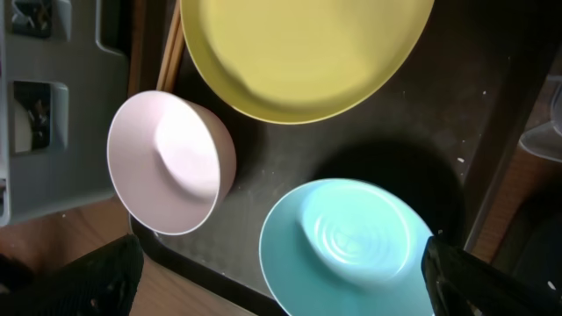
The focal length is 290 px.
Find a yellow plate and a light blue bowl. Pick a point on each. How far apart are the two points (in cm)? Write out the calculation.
Yellow plate: at (295, 57), depth ~ 22.0 cm
Light blue bowl: at (325, 282), depth ~ 23.4 cm
Offset across the image ~ 18.2 cm
Depth offset = 23.4 - 22.0 = 1.4 cm
Straight-line distance = sqrt(offset across the image**2 + depth offset**2) = sqrt(18.2**2 + 1.4**2) = 18.3 cm
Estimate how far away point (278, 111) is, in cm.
22.6
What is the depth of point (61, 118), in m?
0.252
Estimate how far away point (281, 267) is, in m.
0.220
